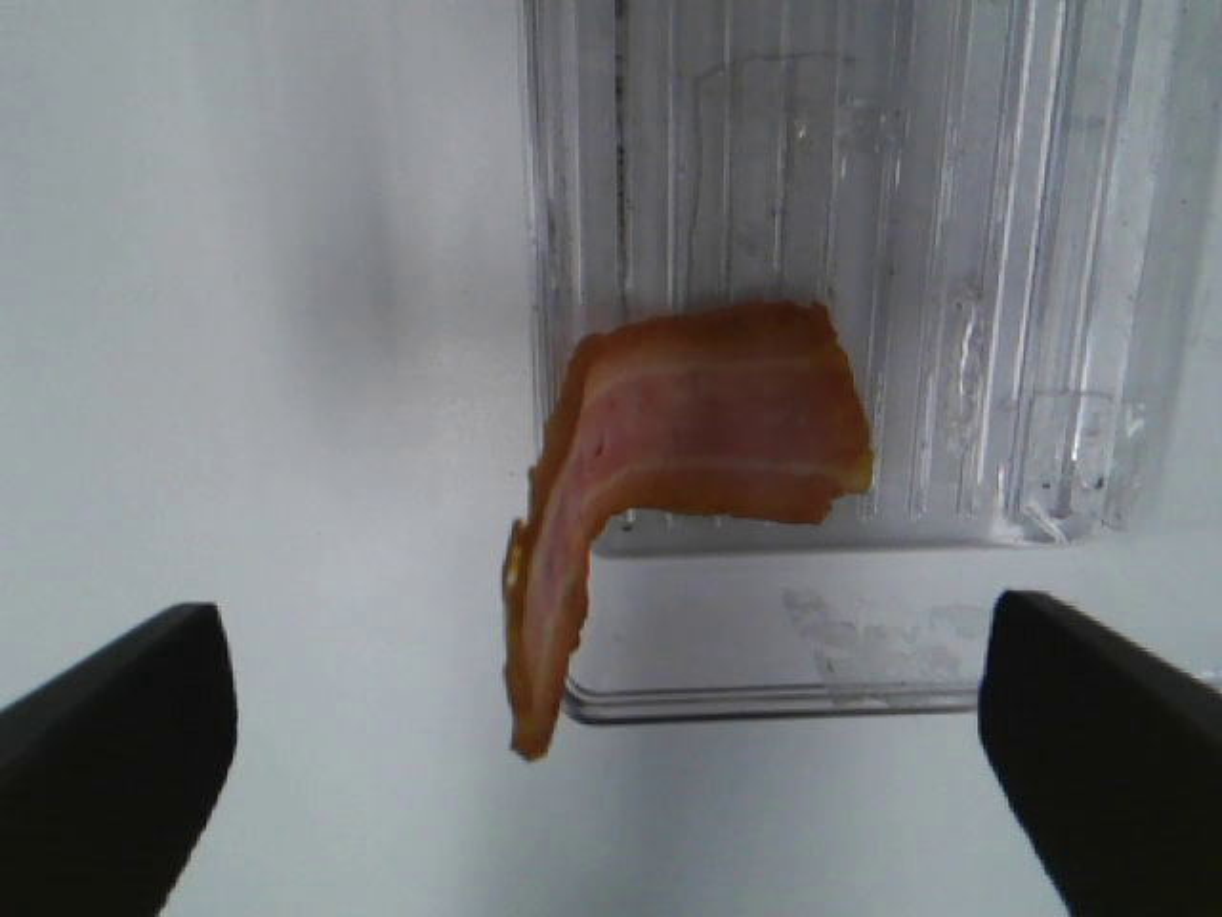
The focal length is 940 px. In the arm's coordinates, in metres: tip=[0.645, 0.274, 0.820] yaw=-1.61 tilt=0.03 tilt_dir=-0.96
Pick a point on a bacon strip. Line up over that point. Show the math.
Bacon strip: pixel (728, 411)
Where the gripper would land: (593, 465)
Error right in the image ~ 0.029 m
Error up in the image ~ 0.004 m
Image right, in the arm's axes = (cos(yaw), sin(yaw)) = (cos(-1.61), sin(-1.61)) = (-0.039, -0.999)
Image up, in the arm's axes = (-sin(yaw), cos(yaw)) = (0.999, -0.039)
Move = error right * image right + error up * image up = 0.029 * (-0.039, -0.999) + 0.004 * (0.999, -0.039) = (0.003, -0.029) m
New position = tip + move = (0.645, 0.274) + (0.003, -0.029) = (0.648, 0.245) m
Distance to move = sqrt(0.003**2 + (-0.029)**2) = 0.029 m
Lined up before moving (within 0.02 m)? 0.029 >= 0.02, so no
